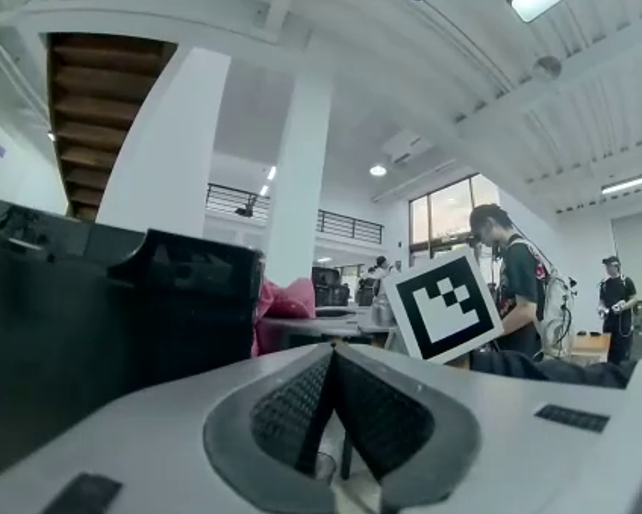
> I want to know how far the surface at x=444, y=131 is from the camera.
Looking through the camera, the surface at x=444, y=131 is about 1.72 m away.
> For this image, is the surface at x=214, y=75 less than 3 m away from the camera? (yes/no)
yes
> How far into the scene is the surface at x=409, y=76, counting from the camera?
In this image, the depth of the surface at x=409, y=76 is roughly 1.44 m.
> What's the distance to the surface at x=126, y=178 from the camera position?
The camera depth at the surface at x=126, y=178 is 0.93 m.
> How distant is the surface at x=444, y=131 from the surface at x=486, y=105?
The segment joining the surface at x=486, y=105 and the surface at x=444, y=131 has a length of 0.49 m.
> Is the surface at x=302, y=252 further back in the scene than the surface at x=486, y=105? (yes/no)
no
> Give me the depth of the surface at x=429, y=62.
The camera depth at the surface at x=429, y=62 is 1.27 m.
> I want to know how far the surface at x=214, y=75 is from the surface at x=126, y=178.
In the real scene, the surface at x=214, y=75 and the surface at x=126, y=178 are separated by 1.75 m, point to point.
